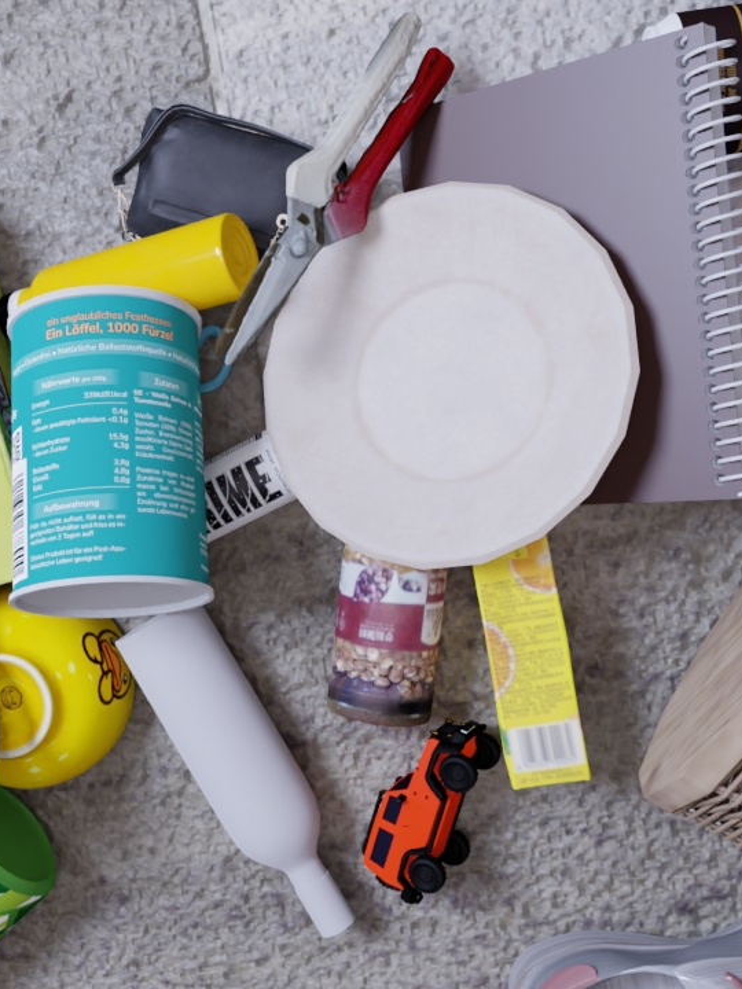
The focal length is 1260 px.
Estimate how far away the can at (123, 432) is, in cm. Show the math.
Edge pixels: (111, 285), (111, 618)
Real size across the view ≈ 16.6 cm
Apparent size = 618 - 285 = 333 px
Depth = focal length · real size / apparent size = 1260 · 16.6 / 333 = 62.8 cm
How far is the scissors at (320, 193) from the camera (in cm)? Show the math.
Edge pixels: (451, 60), (217, 378)
Real size across the view ≈ 19.5 cm
Apparent size = √((451 - 217)² + (378 - 60)²) = 395 px
Depth = focal length · real size / apparent size = 1260 · 19.5 / 395 = 62.2 cm
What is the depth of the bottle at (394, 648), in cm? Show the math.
Edge pixels: (395, 565), (376, 725)
Real size across the view ≈ 8.5 cm
Apparent size = √((395 - 376)² + (725 - 565)²) = 161 px
Depth = focal length · real size / apparent size = 1260 · 8.5 / 161 = 66.5 cm
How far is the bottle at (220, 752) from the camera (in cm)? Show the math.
Edge pixels: (153, 616), (341, 932)
Real size across the view ≈ 20.1 cm
Apparent size = √((341 - 153)² + (932 - 616)²) = 368 px
Depth = focal length · real size / apparent size = 1260 · 20.1 / 368 = 68.8 cm
